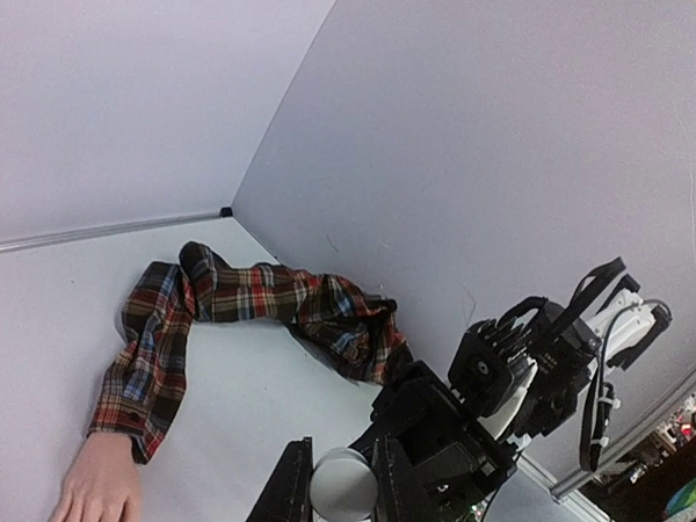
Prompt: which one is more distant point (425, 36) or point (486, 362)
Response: Point (425, 36).

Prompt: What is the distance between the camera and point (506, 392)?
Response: Approximately 17.5 cm.

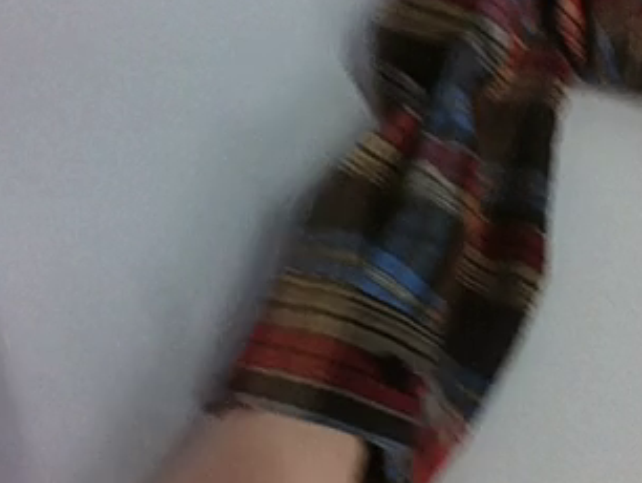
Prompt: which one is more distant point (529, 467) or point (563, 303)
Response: Point (563, 303).

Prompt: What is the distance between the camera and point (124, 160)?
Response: Approximately 31.7 cm.

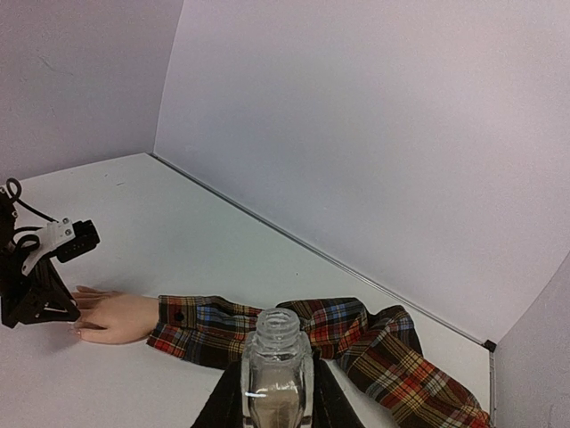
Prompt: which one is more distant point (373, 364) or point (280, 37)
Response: Point (280, 37).

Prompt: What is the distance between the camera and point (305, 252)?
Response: Approximately 67.9 cm.

